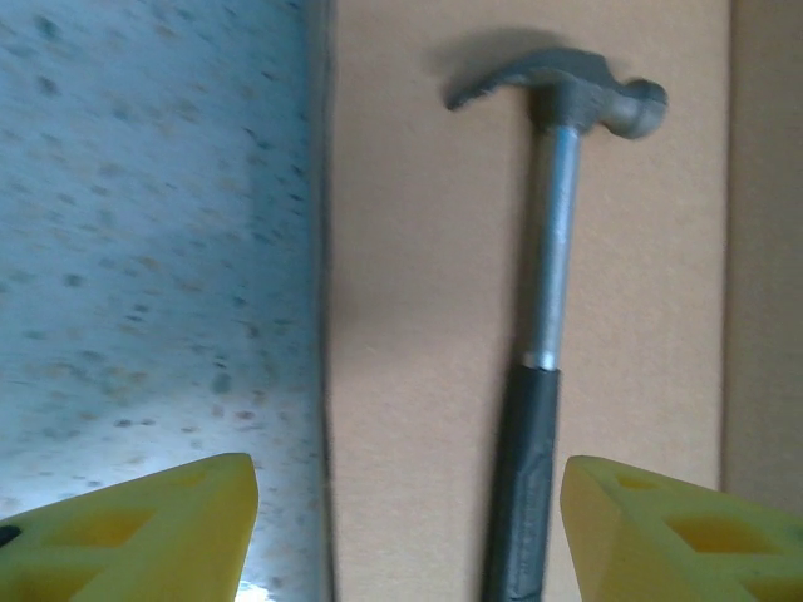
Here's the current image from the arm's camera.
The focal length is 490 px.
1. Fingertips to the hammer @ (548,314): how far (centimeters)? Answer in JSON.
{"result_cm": 7.5}
